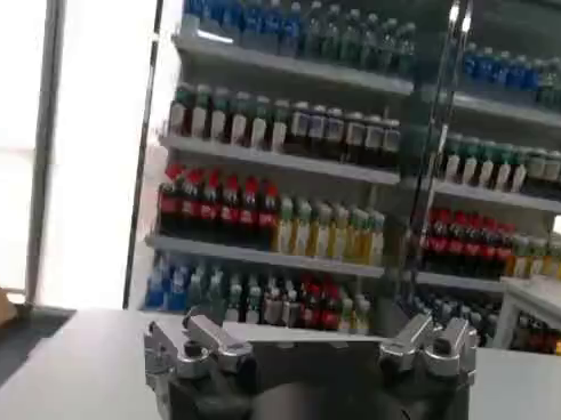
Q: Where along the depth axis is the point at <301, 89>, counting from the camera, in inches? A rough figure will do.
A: About 62 in.
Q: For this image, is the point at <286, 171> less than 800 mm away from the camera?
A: No.
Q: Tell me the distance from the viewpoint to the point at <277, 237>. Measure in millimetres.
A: About 1390 mm.
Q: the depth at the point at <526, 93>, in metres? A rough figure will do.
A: About 1.50 m.
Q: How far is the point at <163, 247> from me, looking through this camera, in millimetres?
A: About 1325 mm.
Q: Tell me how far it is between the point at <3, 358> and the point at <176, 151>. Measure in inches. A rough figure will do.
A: About 46 in.
